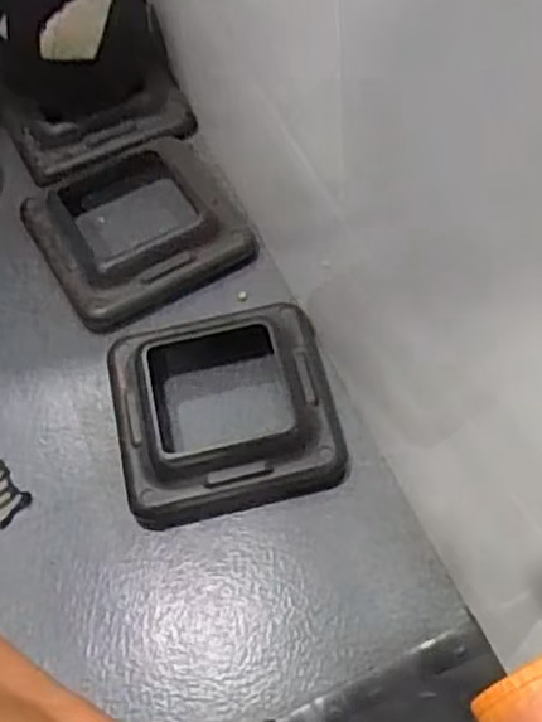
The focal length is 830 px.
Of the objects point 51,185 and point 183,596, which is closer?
point 183,596

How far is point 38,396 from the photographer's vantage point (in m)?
1.595

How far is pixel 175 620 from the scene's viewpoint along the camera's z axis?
1.366m

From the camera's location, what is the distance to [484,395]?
1.372 meters

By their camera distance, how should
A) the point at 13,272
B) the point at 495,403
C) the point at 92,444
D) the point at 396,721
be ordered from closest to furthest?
1. the point at 396,721
2. the point at 495,403
3. the point at 92,444
4. the point at 13,272

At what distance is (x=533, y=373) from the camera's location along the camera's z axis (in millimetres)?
1289

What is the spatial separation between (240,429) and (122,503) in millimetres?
241

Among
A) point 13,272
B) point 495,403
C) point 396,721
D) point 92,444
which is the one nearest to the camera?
point 396,721

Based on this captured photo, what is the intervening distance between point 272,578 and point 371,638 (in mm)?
192

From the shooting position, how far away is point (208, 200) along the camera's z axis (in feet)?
5.741

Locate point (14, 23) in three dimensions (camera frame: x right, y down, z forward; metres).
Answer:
(-0.484, -0.640, 1.676)

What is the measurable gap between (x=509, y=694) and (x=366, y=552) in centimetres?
82.3

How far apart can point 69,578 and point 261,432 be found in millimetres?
409

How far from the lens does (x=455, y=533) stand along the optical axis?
1.373 metres

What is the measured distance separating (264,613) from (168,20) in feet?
3.984

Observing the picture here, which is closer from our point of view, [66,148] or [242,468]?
[242,468]

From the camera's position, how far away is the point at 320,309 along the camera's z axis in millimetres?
1692

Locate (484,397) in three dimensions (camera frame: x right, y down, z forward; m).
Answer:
(0.362, 0.063, 1.372)

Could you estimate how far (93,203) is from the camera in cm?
184.4

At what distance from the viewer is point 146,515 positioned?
1433 mm

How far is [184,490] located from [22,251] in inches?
24.91

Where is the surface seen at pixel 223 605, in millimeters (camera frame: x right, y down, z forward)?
(-77, 409, 1365)

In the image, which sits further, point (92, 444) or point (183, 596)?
point (92, 444)
